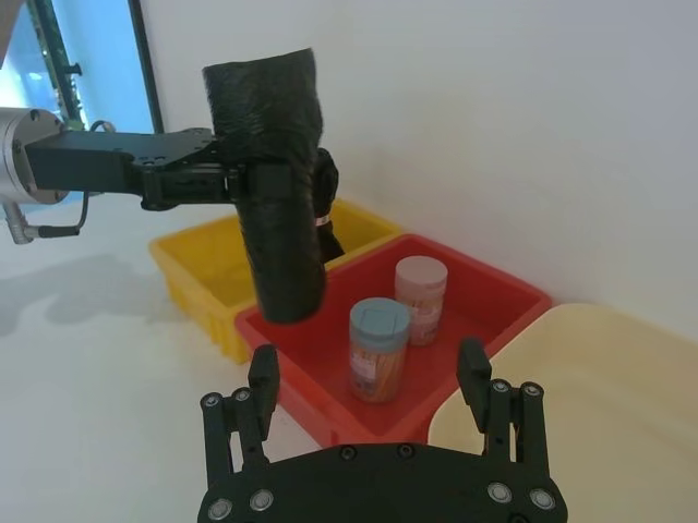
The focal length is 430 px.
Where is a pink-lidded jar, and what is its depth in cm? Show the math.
Location: (420, 288)
Opposite edges: (421, 256), (421, 344)
Apparent span = 344 - 256 = 88 px
Real span ~ 8.8 cm
Distance = focal length * real span / apparent span = 430 * 8.8 / 88 = 43.0 cm
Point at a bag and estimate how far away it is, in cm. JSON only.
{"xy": [286, 259], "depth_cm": 26.3}
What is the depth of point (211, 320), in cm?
41.0
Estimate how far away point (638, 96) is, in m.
0.308
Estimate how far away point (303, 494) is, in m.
0.101
